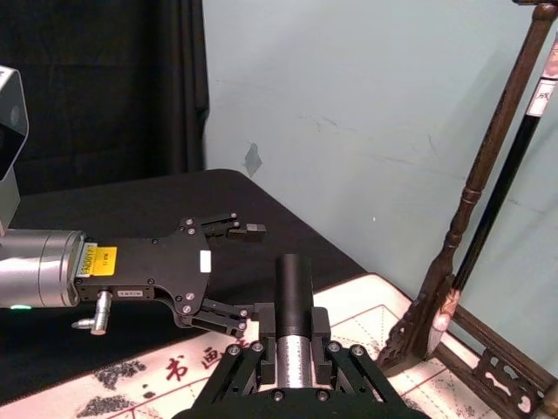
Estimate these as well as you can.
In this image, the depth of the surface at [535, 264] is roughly 321 millimeters.
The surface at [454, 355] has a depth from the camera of 299 millimeters.
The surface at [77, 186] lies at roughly 881 millimeters from the camera.
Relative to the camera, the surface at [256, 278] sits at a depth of 459 millimeters.
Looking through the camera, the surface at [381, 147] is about 446 millimeters away.
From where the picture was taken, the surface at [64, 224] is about 547 millimeters away.
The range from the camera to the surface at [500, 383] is 271 millimeters.
